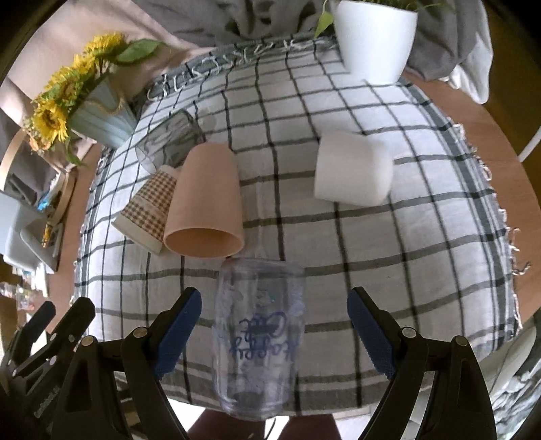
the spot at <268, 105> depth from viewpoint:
275mm
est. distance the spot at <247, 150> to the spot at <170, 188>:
108mm
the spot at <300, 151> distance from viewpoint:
234mm
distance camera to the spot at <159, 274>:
224mm
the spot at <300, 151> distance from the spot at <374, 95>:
169mm
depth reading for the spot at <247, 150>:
252mm
